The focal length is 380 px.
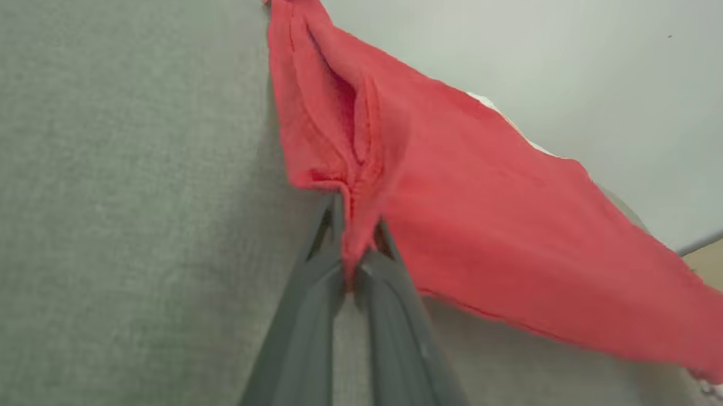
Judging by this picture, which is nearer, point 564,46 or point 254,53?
point 254,53

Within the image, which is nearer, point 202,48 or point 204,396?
point 204,396

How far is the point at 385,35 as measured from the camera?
0.502 m

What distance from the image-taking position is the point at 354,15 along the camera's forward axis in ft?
1.552

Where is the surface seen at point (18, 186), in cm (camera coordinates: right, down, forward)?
(-11.5, -0.5, 11.4)

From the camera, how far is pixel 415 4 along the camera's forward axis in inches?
18.80

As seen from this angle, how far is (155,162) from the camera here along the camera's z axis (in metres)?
0.149

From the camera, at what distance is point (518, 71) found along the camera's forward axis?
58.3 centimetres

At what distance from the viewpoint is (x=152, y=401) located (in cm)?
10.7

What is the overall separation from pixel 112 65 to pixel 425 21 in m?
0.428

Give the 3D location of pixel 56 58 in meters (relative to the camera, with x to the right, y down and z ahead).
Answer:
(-0.133, -0.064, 0.148)

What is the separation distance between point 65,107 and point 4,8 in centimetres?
6.4

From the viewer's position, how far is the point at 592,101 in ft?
2.142

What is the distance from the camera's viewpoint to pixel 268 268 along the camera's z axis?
15.4 centimetres

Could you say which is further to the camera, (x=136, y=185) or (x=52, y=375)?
(x=136, y=185)

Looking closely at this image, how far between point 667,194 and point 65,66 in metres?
1.140

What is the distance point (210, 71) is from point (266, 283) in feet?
0.426

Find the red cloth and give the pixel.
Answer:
(503, 246)
